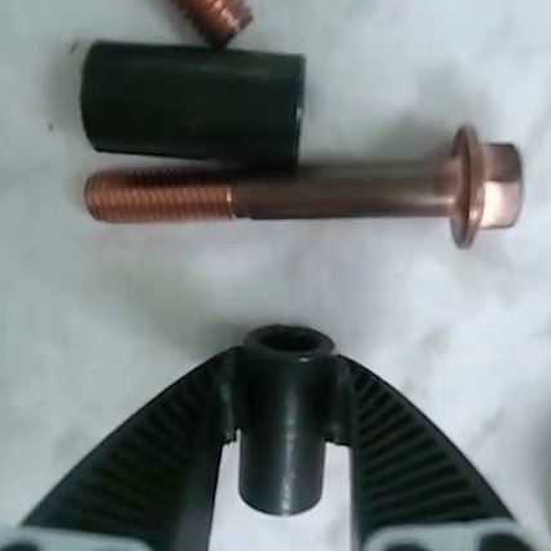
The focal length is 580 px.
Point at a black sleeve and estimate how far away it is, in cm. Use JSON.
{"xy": [287, 423], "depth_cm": 11.5}
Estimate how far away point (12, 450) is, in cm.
13.6
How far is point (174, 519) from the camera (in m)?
0.085
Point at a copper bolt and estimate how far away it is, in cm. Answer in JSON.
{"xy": [301, 195], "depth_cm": 10.2}
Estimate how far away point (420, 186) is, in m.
0.099
